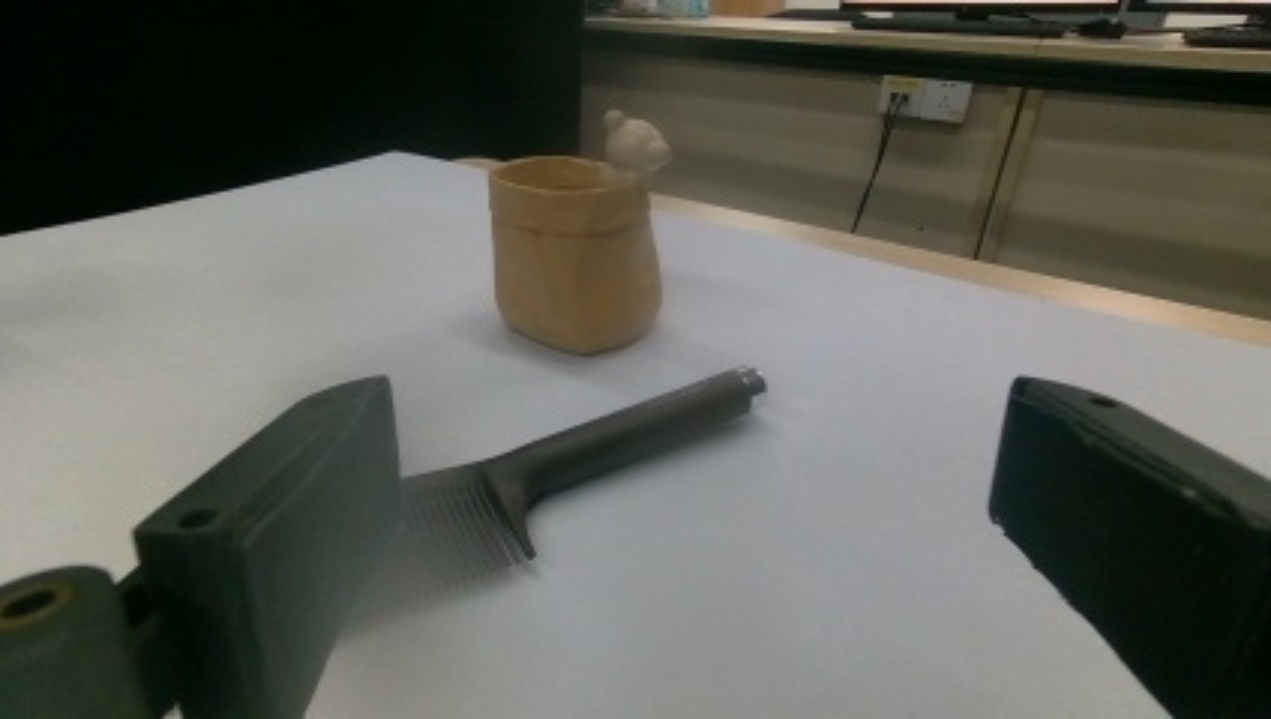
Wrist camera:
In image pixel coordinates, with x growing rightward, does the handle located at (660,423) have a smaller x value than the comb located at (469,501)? no
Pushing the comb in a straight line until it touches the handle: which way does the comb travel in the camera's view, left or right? right
